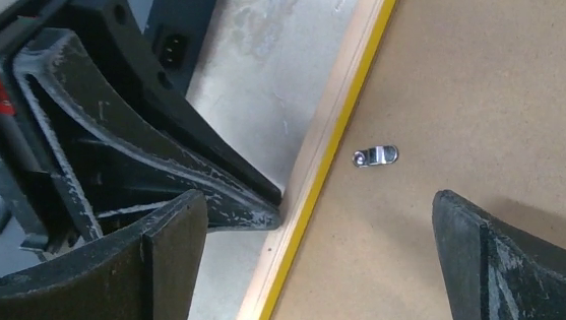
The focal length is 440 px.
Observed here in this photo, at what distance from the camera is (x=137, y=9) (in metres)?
0.299

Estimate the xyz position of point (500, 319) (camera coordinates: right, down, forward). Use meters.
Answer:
(0.047, 0.034, 0.091)

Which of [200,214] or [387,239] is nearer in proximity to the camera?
[200,214]

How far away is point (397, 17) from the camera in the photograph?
0.196 metres

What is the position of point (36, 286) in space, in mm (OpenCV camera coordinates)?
(-39, 20, 74)

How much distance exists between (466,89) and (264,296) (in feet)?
0.465

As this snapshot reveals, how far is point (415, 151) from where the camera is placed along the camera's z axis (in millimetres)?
188

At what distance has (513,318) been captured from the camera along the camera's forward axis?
8.4 cm

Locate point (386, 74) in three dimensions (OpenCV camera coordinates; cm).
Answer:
(4.8, -3.9, 19.9)

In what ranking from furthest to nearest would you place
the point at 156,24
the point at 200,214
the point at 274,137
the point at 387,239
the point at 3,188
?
the point at 156,24 > the point at 274,137 > the point at 387,239 > the point at 3,188 > the point at 200,214

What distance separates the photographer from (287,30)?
256mm

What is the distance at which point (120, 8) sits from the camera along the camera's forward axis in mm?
174

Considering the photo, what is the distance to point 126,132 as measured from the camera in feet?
0.548

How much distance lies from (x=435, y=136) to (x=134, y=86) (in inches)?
4.91

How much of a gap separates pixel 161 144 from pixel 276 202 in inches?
2.66

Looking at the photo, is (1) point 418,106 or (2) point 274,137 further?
(2) point 274,137

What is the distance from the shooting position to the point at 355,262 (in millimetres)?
206

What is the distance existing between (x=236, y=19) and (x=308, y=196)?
142 mm

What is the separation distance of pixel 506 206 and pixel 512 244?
75mm

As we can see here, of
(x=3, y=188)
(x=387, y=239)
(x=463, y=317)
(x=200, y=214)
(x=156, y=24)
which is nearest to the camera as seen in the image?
(x=463, y=317)

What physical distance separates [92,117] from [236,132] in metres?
0.132

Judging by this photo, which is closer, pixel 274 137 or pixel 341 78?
pixel 341 78

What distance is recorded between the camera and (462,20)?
6.89 inches
